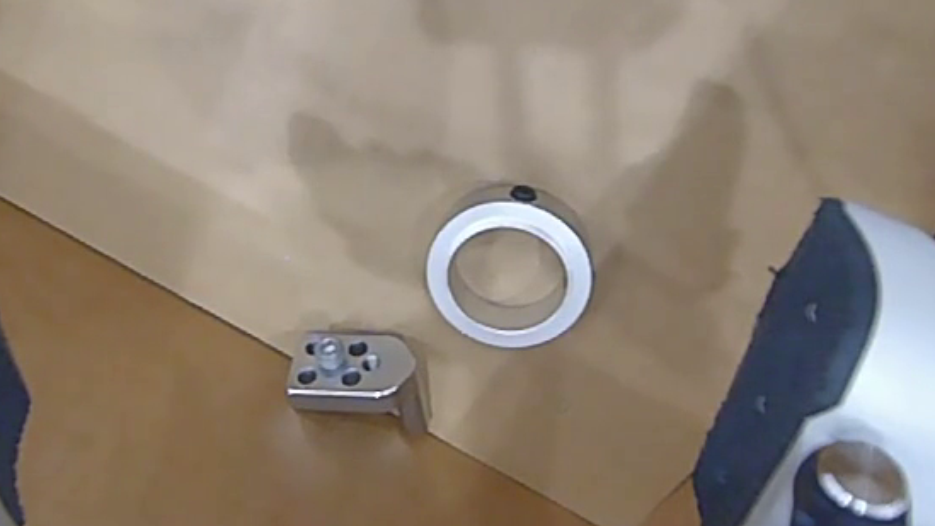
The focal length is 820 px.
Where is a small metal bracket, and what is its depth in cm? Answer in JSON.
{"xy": [339, 370], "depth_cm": 26.8}
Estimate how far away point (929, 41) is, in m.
0.21
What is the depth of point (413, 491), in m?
0.27
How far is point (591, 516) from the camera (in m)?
0.29
